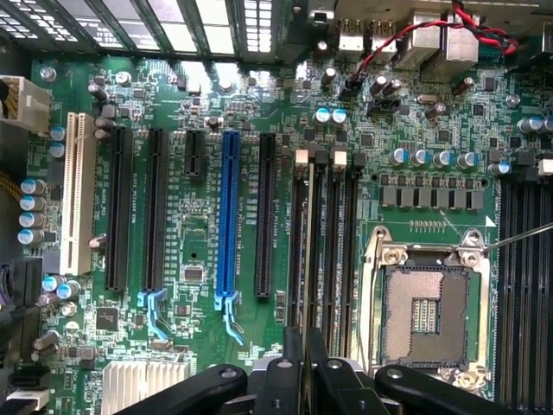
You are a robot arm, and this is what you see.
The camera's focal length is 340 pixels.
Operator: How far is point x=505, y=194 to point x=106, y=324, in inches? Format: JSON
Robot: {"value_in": 9.6}
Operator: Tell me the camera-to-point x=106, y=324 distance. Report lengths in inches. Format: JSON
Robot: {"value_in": 7.5}
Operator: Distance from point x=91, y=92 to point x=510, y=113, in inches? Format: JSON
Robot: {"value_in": 9.6}
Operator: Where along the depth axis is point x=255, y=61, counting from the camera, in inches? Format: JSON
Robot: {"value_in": 7.7}
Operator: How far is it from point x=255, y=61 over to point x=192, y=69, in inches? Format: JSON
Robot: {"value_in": 1.5}
